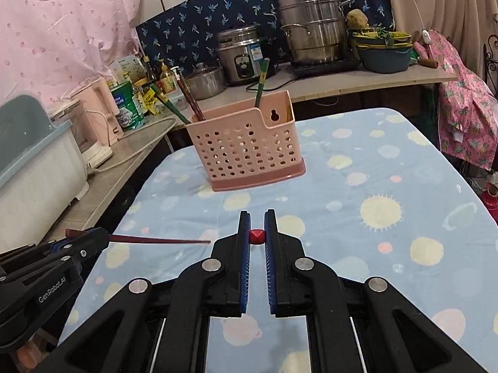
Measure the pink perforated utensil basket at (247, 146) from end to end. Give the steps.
Physical span ~ 18.1 cm
Edges: (199, 156), (296, 131)
Span in pixels = sqrt((296 - 199)**2 + (156 - 131)**2) = 100 px
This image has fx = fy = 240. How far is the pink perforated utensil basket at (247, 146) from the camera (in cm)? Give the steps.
Depth = focal length * physical span / span in pixels = 240 * 18.1 / 100 = 43.4 cm
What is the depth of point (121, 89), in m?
0.831
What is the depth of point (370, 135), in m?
0.480
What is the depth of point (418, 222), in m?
0.261
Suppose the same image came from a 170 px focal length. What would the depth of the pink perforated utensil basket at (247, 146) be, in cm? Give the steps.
Depth = focal length * physical span / span in pixels = 170 * 18.1 / 100 = 30.8 cm
